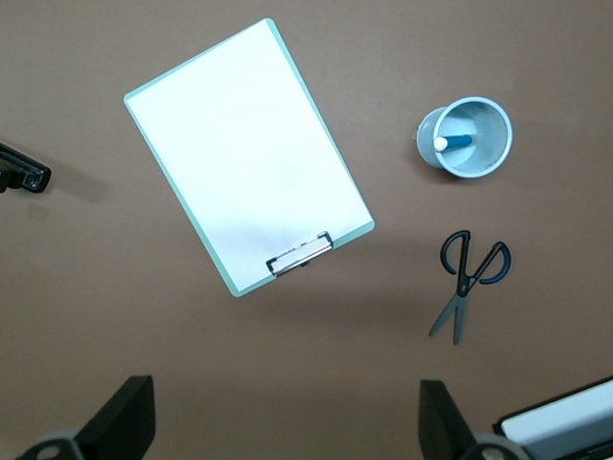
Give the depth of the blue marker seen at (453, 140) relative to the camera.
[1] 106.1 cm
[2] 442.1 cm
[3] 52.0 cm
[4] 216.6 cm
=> 3
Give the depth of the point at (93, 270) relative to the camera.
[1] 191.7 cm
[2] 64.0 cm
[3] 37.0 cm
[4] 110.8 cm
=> 2
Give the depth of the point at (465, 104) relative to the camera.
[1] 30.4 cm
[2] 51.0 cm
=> 2
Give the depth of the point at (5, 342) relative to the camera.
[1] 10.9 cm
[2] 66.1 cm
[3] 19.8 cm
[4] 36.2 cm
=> 2
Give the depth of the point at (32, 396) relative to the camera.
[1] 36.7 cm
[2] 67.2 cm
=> 2
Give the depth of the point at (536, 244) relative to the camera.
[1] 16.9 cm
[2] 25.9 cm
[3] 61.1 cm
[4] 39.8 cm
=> 3
